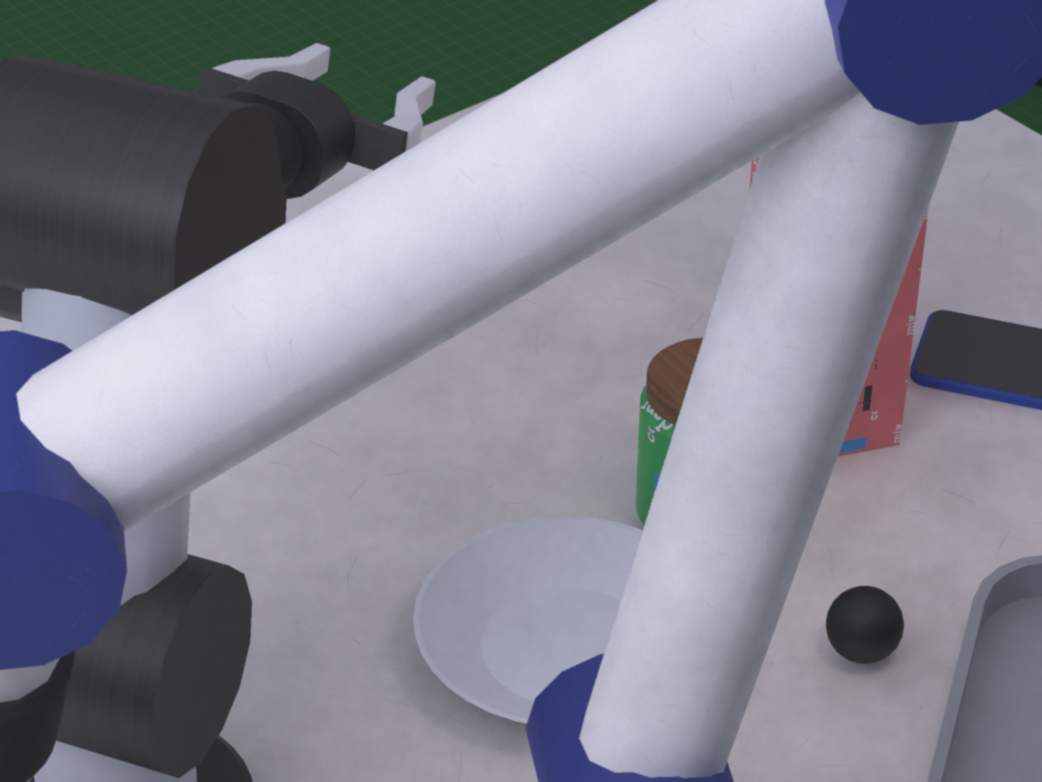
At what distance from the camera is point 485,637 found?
1350mm

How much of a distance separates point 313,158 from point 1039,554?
1.540 ft

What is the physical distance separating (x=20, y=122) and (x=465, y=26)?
201.4 cm

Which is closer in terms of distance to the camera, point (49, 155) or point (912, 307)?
point (49, 155)

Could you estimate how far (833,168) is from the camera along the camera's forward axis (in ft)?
2.730

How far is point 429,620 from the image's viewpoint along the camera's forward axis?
133.6 centimetres

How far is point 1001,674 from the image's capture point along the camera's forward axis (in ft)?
4.371

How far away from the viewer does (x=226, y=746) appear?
1.246m

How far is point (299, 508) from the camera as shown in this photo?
143.5cm

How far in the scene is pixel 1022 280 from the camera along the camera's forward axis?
1.607 meters

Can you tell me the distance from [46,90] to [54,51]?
1976mm

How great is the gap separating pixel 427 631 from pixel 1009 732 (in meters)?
0.296

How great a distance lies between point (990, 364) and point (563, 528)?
299mm

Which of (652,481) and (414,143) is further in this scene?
(652,481)

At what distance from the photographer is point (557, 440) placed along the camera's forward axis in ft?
4.862

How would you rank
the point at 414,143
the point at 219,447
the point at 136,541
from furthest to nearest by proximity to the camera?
the point at 414,143 → the point at 136,541 → the point at 219,447

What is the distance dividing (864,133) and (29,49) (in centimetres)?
227.2

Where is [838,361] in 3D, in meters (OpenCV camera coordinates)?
(0.106, -0.010, 0.876)

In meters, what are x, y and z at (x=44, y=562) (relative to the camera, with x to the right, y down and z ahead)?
(-0.148, 0.053, 0.813)

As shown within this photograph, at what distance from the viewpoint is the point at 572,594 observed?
1376mm

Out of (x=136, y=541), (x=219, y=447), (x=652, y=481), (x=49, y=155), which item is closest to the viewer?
(x=219, y=447)

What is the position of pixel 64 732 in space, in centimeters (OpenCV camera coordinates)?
(-19.7, 14.7, 112.7)

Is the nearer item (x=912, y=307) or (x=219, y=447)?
(x=219, y=447)
